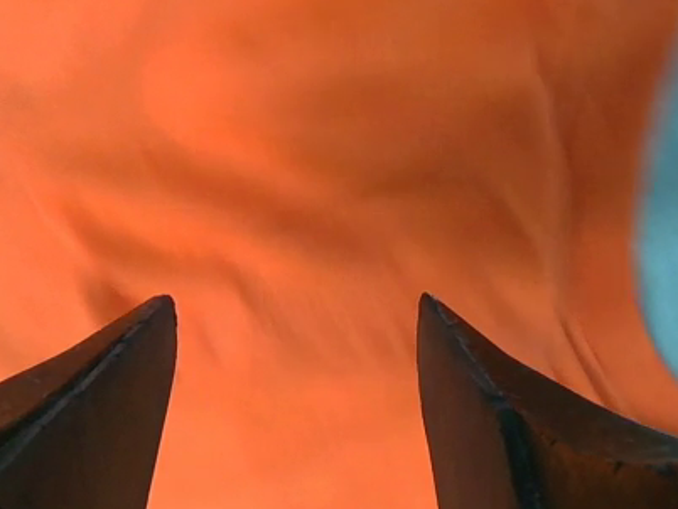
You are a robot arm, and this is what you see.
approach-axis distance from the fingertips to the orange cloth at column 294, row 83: 2.7 inches.
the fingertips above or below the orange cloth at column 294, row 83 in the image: Below.
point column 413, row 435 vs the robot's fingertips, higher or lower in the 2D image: Lower.
